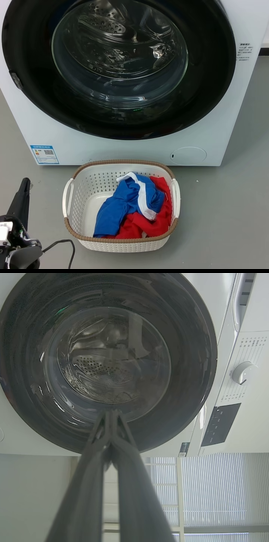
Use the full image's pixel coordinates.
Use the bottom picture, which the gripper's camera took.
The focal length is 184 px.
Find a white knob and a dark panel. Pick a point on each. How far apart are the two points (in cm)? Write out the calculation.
White knob: pixel (242, 373), depth ≈ 43.4 cm
Dark panel: pixel (220, 423), depth ≈ 53.8 cm
Offset across the image ≈ 13.5 cm
Depth offset = 53.8 - 43.4 = 10.4 cm
Distance = sqrt(offset across the image^2 + depth offset^2) = sqrt(13.5^2 + 10.4^2) = 17.0 cm
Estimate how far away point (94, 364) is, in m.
0.48
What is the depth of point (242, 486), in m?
1.84
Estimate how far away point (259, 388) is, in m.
0.48
